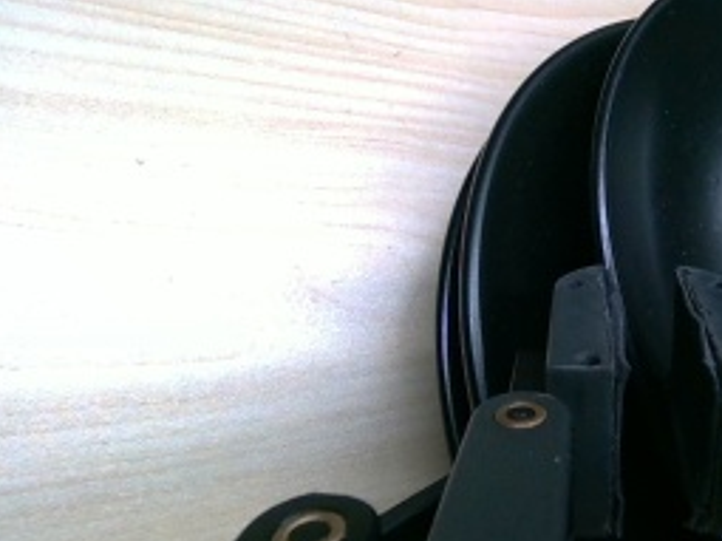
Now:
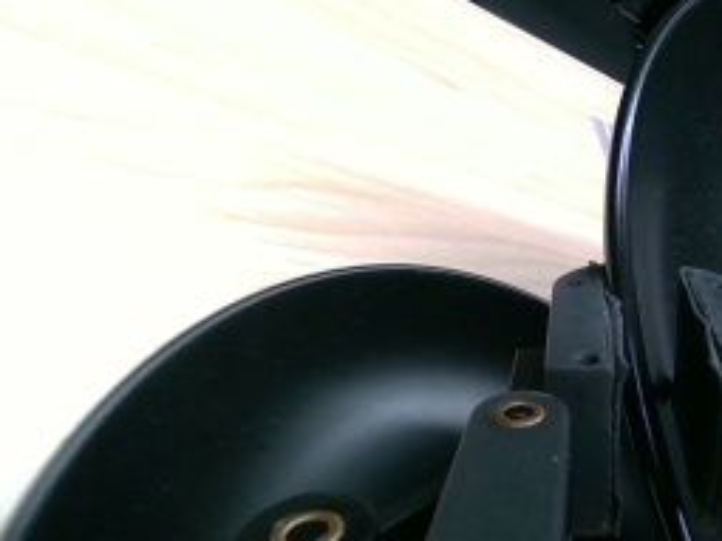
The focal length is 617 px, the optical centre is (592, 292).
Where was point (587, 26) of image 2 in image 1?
out of view
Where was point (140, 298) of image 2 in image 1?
[434, 97]
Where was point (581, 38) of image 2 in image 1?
out of view
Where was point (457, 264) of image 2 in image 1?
hidden
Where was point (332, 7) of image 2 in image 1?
out of view
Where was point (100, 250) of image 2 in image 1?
[383, 50]
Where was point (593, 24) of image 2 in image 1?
out of view
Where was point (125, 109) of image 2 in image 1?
out of view
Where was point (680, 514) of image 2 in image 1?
on the gripper
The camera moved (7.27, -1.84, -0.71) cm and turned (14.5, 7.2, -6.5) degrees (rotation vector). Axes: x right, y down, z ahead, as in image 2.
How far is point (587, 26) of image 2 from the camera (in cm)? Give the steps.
Same point in image 1: out of view, so can't triangulate
Estimated depth: about 113.2 cm
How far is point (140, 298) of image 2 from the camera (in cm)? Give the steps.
Same point in image 1: (434, 97)
Lens distortion: small
Corrected for the turn = (434, 97) rotated by (-14.5, -7.2, 6.5) degrees = (373, 234)
Disparity in x = 373 - 140 = 233 px
Pixels from centre = 373 - 592 = -219 px
Depth = (focal length * move right - pixels from centre * move ahead) / disparity = (617 * 7.27 - (-219) * (-0.71)) / 233 = (4485.59 - 155.49) / 233 = 4330.1 / 233 = 18.6 cm
